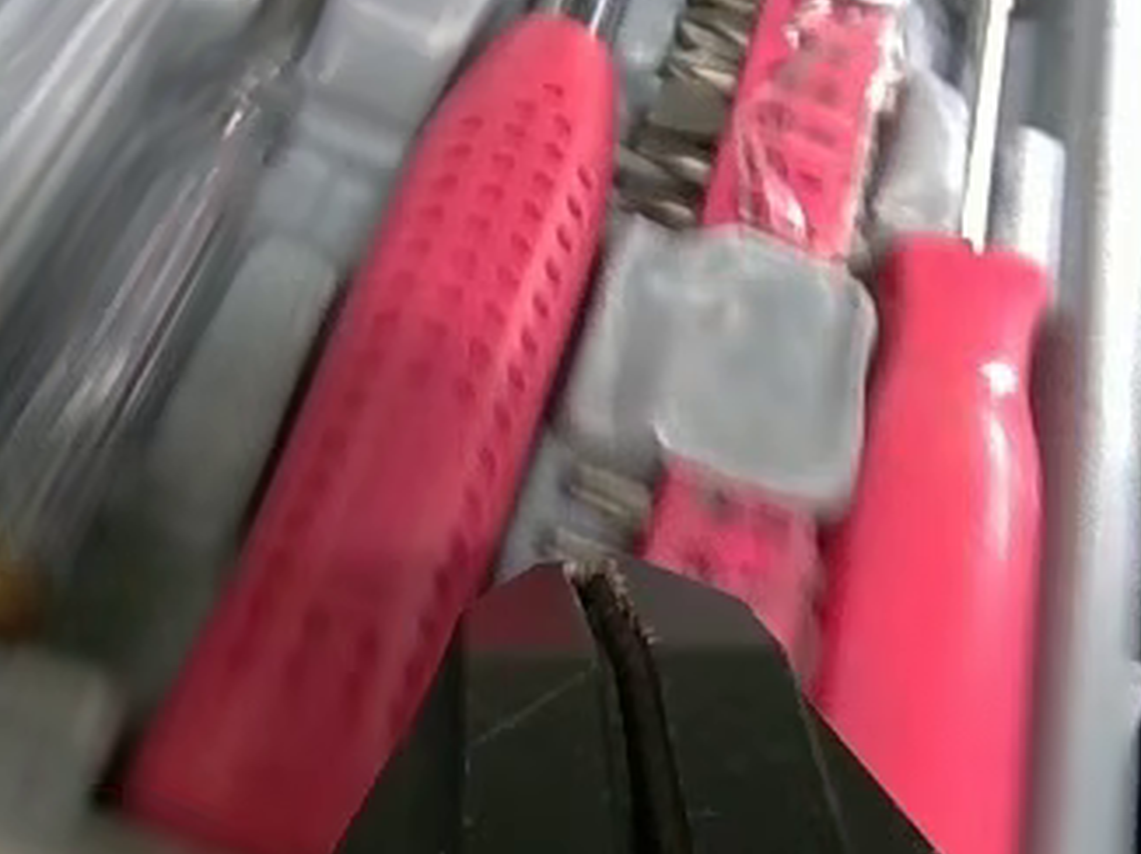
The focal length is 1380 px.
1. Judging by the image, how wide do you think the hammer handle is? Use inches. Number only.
0.8
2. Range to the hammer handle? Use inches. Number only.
5.0
